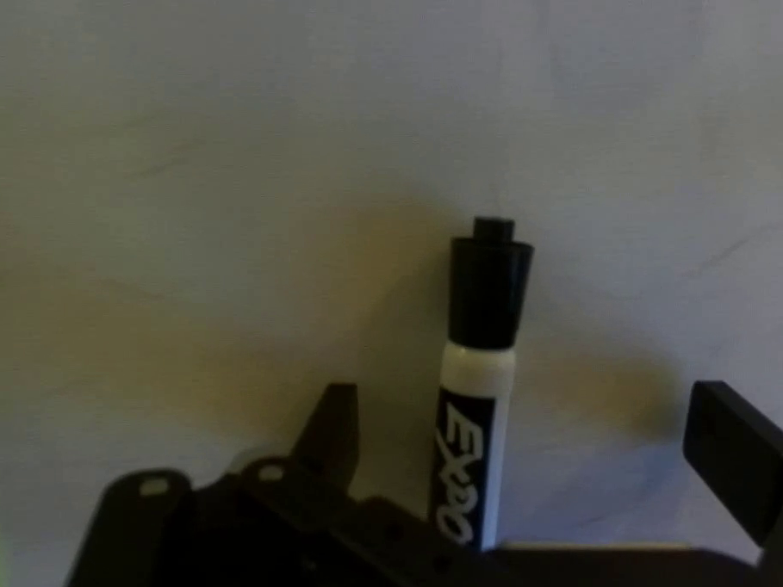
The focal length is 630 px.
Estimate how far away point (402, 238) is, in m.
0.15
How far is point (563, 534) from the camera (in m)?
0.18
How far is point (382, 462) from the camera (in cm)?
16.6
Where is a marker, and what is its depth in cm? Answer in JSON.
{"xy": [488, 274], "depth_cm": 13.7}
